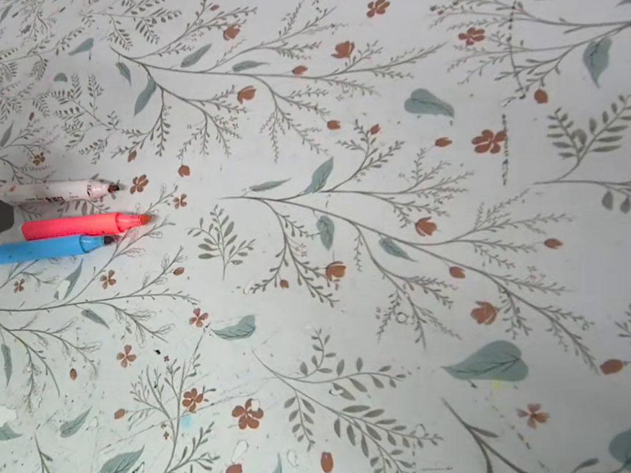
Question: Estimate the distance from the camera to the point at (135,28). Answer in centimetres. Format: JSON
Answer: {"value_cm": 47.0}

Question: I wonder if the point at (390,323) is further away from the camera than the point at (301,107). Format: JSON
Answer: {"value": false}

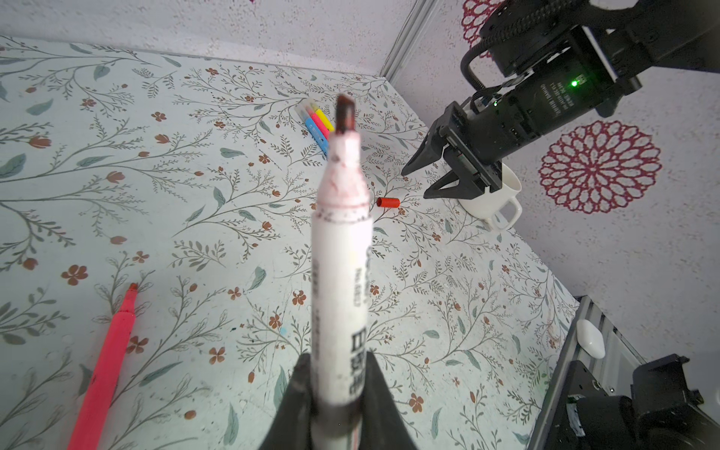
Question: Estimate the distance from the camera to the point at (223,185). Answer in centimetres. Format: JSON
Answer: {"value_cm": 32.4}

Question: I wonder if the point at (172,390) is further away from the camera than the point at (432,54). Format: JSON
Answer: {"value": false}

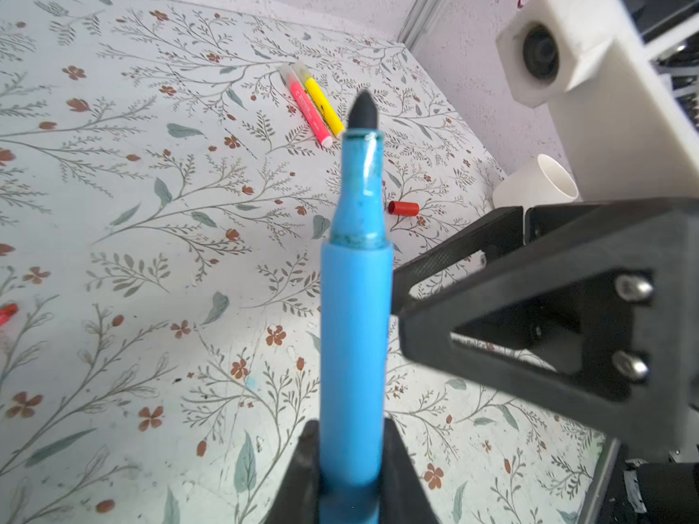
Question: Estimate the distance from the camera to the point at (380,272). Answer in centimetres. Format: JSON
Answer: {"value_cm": 6.2}

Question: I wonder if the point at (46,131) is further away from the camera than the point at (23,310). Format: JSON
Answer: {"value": true}

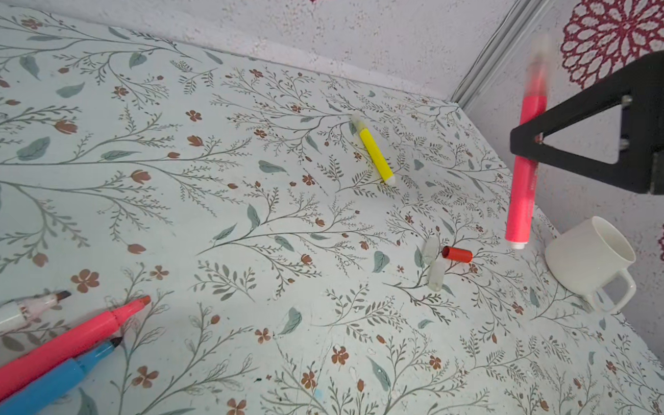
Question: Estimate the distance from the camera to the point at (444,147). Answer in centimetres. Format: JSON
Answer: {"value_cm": 63.6}

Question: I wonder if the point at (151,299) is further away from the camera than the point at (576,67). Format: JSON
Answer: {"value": false}

